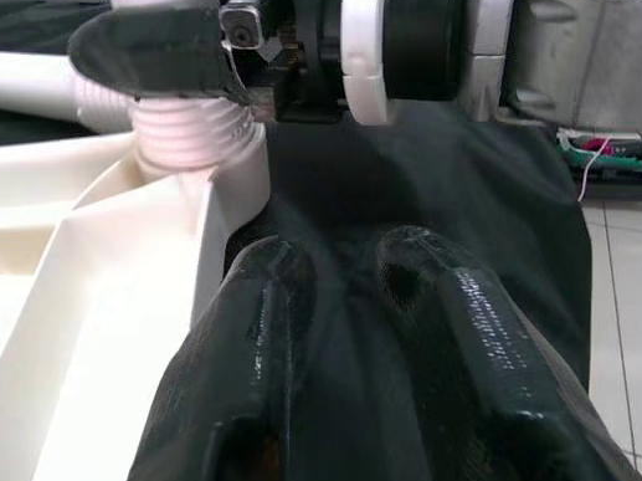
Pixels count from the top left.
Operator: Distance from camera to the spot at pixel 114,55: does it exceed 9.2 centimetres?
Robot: Yep
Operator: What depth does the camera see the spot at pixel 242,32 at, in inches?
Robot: I'd estimate 4.9 inches.
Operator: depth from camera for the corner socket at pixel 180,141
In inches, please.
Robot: I'd estimate 6.4 inches.
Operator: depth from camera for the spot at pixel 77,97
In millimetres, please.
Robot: The depth is 218 millimetres.
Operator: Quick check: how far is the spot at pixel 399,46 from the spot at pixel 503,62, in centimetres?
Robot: About 2.6 centimetres, straight-line.
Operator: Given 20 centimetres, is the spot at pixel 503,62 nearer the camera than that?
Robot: Yep
